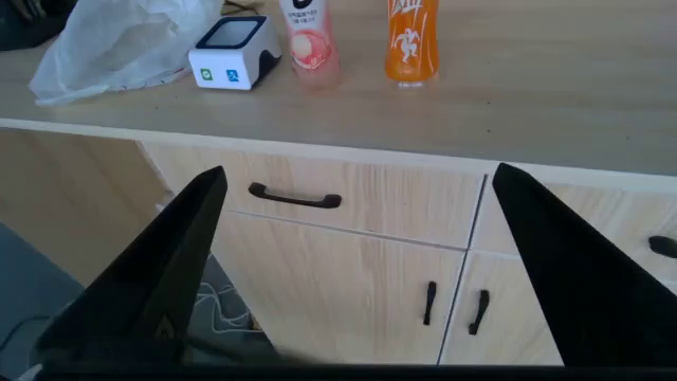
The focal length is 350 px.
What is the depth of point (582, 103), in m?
0.393
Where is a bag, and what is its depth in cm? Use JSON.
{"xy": [125, 41], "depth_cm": 70.0}
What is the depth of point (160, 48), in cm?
56.0
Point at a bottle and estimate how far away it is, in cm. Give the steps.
Pixel: (315, 62)
Opposite edges: (290, 46), (333, 37)
Span in the image = √((333 − 290)² + (46 − 37)²) = 44 px
True span ≈ 5.5 cm
Depth = focal length × true span ÷ span in the image = 350 × 5.5 ÷ 44 = 43.8 cm
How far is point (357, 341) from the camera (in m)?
0.895
